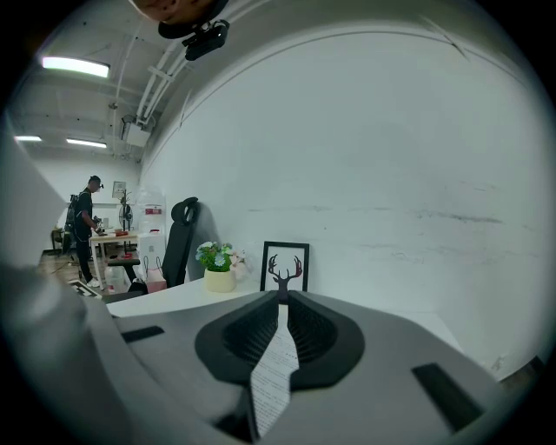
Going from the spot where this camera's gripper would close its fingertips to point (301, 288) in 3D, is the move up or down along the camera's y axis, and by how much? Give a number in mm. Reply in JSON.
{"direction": "down", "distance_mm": 148}

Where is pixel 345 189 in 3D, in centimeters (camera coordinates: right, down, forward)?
(20.0, -11.3, 37.3)

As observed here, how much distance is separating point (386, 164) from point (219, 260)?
62.0 centimetres

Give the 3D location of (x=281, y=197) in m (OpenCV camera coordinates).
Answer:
(0.006, -0.104, 0.480)

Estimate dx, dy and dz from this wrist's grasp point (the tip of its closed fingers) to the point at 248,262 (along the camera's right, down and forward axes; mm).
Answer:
(-133, 113, 457)

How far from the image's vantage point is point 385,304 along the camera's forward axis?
30.8 cm

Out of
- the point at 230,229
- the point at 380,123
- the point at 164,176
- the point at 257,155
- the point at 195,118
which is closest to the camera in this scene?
the point at 380,123

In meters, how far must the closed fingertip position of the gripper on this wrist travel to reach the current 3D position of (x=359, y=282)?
0.37

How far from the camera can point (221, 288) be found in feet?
1.41

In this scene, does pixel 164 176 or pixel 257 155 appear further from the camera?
pixel 164 176

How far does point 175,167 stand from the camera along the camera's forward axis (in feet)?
3.42

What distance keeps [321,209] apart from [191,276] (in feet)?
3.38

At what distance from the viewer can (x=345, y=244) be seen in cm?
37.6

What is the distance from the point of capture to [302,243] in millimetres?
427

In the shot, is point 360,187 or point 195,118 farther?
point 195,118

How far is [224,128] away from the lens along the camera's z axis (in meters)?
0.66

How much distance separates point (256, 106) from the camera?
0.54 m

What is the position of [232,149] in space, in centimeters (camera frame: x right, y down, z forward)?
(-25.5, -40.8, 61.7)

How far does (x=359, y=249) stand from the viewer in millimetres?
356

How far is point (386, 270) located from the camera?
315 millimetres

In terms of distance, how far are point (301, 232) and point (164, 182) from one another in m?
1.76

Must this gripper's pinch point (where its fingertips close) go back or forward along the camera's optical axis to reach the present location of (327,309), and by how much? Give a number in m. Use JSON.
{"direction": "back", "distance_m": 0.037}

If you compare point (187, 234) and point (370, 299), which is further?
point (187, 234)

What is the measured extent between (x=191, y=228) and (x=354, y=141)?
0.77 metres

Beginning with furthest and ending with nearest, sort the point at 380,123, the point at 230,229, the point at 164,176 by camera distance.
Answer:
the point at 164,176
the point at 230,229
the point at 380,123

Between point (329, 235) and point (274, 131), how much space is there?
0.48 meters

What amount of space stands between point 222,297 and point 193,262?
610 mm
